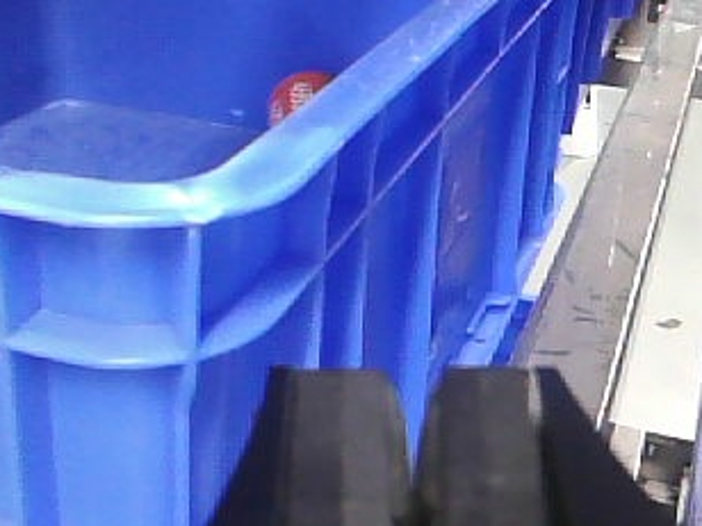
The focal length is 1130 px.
Operator: Does point (374,124) appear deeper in the image than point (53,183)? Reply YES or NO.
Robot: YES
Operator: Does point (254,447) appear deeper in the image than point (101,228)? Reply YES or NO.
Robot: NO
Operator: Does point (178,306) appear deeper in the image than point (62,85)? Reply YES or NO.
Robot: NO
